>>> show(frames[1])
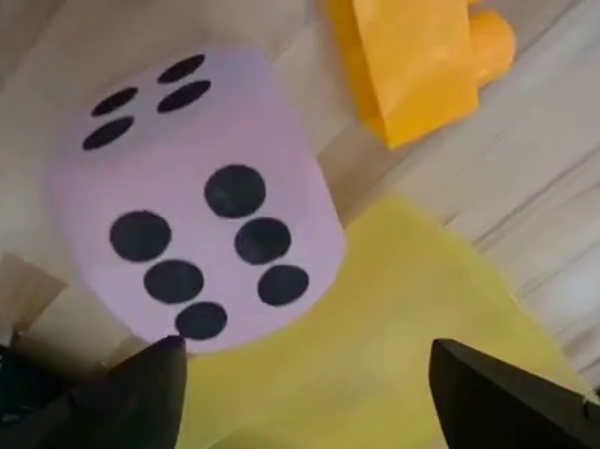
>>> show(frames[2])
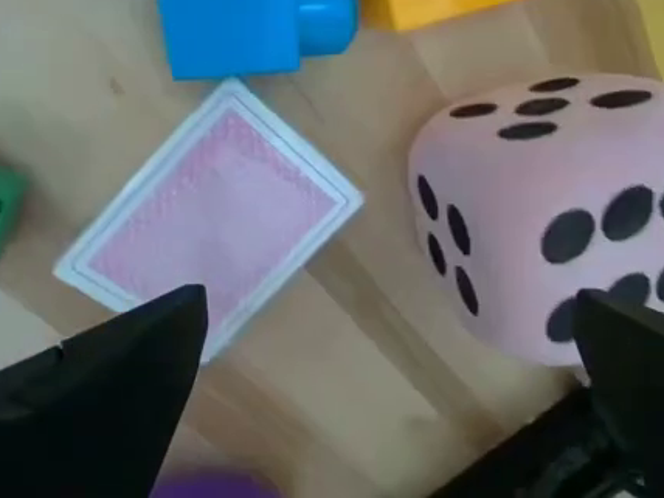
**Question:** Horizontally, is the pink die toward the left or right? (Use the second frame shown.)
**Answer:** right

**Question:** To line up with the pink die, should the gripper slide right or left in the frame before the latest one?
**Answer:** left

